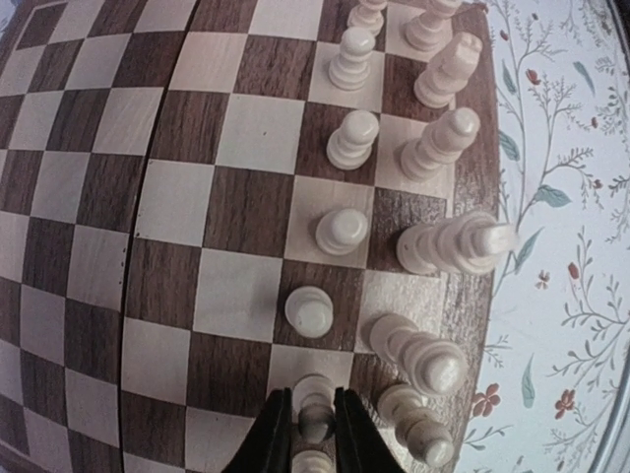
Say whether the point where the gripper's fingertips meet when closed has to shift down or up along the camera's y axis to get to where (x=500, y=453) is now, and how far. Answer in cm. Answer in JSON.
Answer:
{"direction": "down", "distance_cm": 7.1}

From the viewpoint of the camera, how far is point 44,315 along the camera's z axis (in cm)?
11.0

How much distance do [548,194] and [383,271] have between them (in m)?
0.115

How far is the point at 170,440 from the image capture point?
0.108 metres

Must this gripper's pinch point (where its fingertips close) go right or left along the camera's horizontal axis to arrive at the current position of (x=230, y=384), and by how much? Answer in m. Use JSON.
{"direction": "left", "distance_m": 0.030}

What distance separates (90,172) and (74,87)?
4.8cm

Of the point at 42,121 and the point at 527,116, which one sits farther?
the point at 527,116

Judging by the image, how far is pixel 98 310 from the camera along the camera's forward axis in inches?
4.39

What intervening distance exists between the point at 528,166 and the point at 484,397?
124mm

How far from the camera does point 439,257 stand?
3.47 inches

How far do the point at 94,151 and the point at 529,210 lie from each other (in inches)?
8.24

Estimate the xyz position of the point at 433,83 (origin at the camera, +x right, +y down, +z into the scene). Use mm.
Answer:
(46, -56, 113)

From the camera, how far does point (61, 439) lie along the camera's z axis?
104 mm

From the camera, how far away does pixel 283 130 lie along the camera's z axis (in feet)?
0.401

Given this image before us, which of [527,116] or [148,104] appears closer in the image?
[148,104]

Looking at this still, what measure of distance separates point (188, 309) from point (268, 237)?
0.129 feet

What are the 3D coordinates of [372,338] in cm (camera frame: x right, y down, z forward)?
(2.1, 3.8, 11.4)

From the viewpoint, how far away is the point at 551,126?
0.518ft

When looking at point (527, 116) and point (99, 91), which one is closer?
point (99, 91)

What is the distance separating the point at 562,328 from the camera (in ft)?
0.479

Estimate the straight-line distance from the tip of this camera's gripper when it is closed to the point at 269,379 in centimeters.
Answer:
2.5

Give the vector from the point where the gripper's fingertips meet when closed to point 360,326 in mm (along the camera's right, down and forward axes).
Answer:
(17, -18, 23)

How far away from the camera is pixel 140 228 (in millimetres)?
116

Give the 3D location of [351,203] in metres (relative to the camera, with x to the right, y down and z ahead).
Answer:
(0.014, -0.010, 0.121)

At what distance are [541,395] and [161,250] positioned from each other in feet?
0.667
